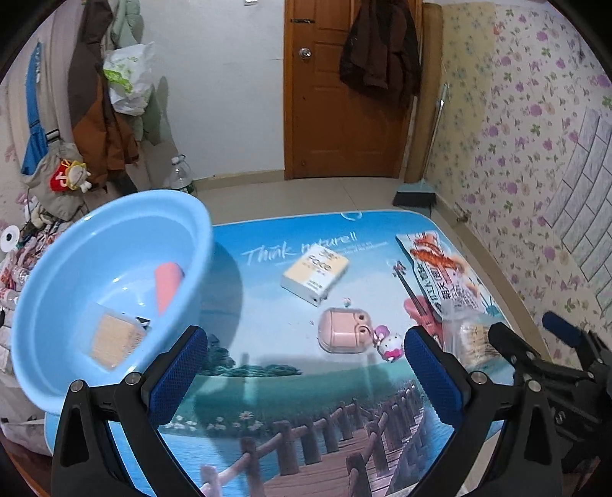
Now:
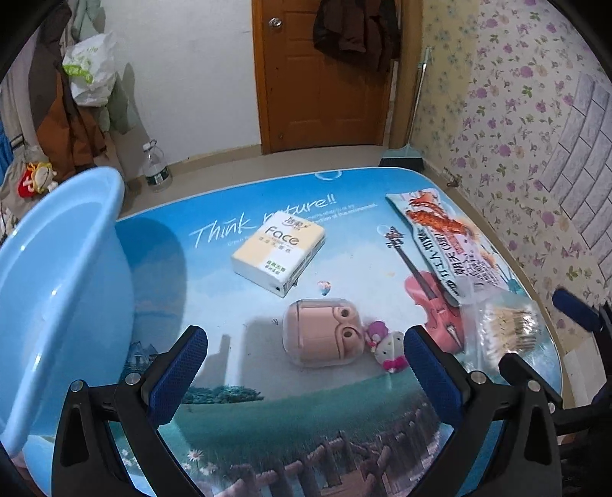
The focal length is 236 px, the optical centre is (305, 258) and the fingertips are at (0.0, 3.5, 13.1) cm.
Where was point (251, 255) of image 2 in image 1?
[297, 275]
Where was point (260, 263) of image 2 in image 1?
[304, 281]
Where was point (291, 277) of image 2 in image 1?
[324, 293]
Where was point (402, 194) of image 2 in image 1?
[409, 235]
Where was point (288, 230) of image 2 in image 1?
[323, 259]
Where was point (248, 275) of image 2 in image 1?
[292, 289]
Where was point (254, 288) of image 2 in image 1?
[296, 298]
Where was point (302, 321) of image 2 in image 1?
[332, 320]
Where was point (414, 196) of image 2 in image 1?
[418, 237]
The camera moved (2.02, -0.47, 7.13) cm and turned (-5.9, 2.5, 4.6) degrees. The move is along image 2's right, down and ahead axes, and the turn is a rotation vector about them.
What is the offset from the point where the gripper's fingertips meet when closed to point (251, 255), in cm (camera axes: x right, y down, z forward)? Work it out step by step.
In image 1: (297, 275)
Lens distortion: small
With the camera's turn undone = (297, 275) rotated by (5.9, -2.5, -4.6) degrees = (287, 252)
Shift in x = 287 - 251 = 36 px
Pixels from centre = 287 - 305 = -18 px
Depth = (focal length * move right - pixels from centre * move ahead) / shift = (236 * 2.02 - (-18) * 7.13) / 36 = (476.72 - (-128.34)) / 36 = 605.06 / 36 = 16.8 cm
Right of the camera ≈ -4.0 cm
Down from the camera ≈ -0.2 cm
From the fingertips = (right, down, depth) - fingertips = (-4.0, -0.2, 16.8) - (0.0, 3.5, 13.1) = (-4.0, -3.7, 3.7) cm
Would closing now pinch that exact spot? no
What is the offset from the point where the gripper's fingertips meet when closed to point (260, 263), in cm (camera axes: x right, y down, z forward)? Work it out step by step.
In image 1: (304, 281)
Lens distortion: small
With the camera's turn undone = (304, 281) rotated by (5.9, -2.5, -4.6) degrees = (295, 257)
Shift in x = 295 - 260 = 35 px
Pixels from centre = 295 - 305 = -10 px
Depth = (focal length * move right - pixels from centre * move ahead) / shift = (236 * 2.02 - (-10) * 7.13) / 35 = (476.72 - (-71.3)) / 35 = 548.02 / 35 = 15.7 cm
Right of the camera = (x - centre x) * depth / focal length = (260 - 305) * 15.7 / 236 = -3.0 cm
Down from the camera = (y - centre y) * depth / focal length = (263 - 258) * 15.7 / 236 = 0.3 cm
From the fingertips = (right, down, depth) - fingertips = (-3.0, 0.3, 15.7) - (0.0, 3.5, 13.1) = (-3.0, -3.2, 2.6) cm
Would closing now pinch that exact spot? no
